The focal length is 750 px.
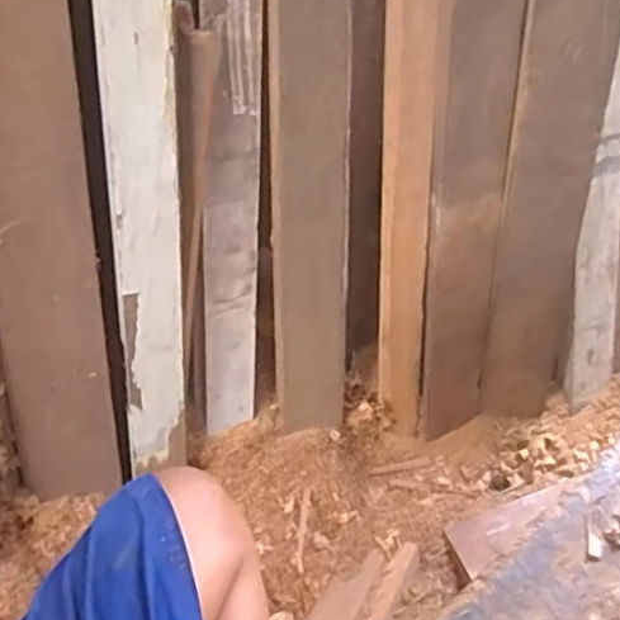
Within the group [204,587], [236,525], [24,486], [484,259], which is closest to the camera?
[204,587]

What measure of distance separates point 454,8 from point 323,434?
0.658 m

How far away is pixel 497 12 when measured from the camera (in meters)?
0.919

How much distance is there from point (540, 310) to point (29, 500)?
2.538ft

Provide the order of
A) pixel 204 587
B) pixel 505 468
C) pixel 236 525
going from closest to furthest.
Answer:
pixel 204 587 → pixel 236 525 → pixel 505 468

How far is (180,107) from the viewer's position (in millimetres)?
870

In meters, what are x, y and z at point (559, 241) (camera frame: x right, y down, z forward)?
(0.371, -0.102, 1.080)

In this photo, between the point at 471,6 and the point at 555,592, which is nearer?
the point at 555,592

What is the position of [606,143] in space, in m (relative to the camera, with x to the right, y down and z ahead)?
(0.455, -0.255, 1.106)

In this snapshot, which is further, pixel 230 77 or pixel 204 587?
pixel 230 77

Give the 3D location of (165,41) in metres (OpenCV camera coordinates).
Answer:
(-0.150, -0.282, 0.796)

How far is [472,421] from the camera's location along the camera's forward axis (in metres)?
1.298

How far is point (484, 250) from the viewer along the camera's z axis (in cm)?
110.2

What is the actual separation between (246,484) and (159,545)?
574 millimetres

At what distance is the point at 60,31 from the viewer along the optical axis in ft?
2.414

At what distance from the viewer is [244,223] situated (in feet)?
3.208

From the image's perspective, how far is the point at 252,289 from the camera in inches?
40.63

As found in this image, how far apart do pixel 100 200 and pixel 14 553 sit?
1.573 ft

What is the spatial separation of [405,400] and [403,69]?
1.756 feet

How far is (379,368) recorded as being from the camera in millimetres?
1203

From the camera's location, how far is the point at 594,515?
695 mm

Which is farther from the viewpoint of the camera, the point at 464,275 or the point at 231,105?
the point at 464,275

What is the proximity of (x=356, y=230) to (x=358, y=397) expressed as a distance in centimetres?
27.6
